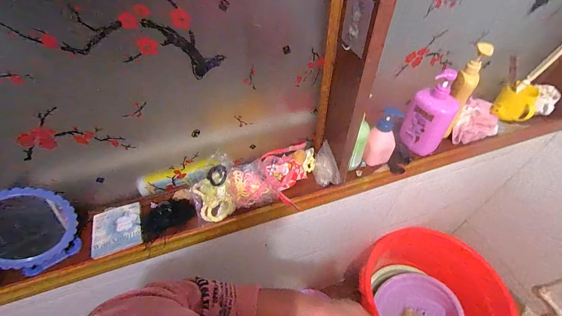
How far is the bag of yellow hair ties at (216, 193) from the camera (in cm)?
62.6
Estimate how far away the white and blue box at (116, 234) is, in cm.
60.7
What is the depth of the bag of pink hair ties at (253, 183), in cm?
65.6
